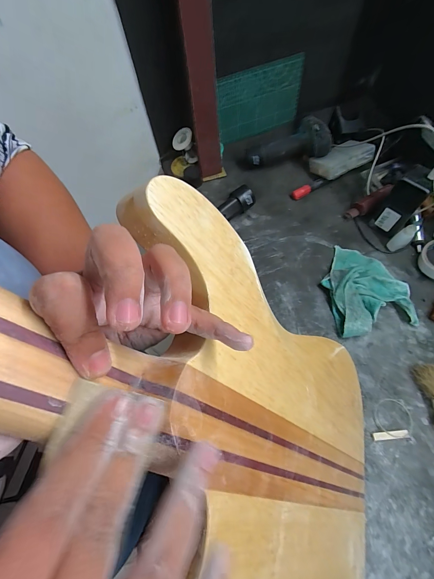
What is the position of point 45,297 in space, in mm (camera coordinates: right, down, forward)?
(-71, 3, 111)

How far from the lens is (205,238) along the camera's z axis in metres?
0.18

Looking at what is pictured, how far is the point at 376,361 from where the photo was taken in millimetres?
460

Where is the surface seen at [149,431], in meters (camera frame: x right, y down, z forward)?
(-0.033, 0.069, 0.130)

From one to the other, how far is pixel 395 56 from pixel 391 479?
85.6 cm

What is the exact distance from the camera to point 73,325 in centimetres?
11.6

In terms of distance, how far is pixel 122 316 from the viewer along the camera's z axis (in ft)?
0.36

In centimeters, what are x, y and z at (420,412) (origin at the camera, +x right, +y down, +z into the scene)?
(32.1, 19.3, 42.2)

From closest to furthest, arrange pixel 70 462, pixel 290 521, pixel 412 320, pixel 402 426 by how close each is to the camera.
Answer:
pixel 70 462 → pixel 290 521 → pixel 402 426 → pixel 412 320

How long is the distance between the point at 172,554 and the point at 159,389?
66 mm

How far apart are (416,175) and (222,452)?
52.5 centimetres

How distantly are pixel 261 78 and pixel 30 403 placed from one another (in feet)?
2.34

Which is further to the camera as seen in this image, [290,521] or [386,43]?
[386,43]

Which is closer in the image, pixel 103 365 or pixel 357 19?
pixel 103 365

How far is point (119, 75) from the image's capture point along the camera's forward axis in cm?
50.8

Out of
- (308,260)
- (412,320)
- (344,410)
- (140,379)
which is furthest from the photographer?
(308,260)

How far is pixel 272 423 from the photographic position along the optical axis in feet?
0.71

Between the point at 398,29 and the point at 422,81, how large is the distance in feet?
0.44

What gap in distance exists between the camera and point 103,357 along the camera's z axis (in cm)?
12.7

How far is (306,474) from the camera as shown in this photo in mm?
247

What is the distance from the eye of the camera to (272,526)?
19.6cm

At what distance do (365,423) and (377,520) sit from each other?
122 millimetres

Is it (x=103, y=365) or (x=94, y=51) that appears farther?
(x=94, y=51)
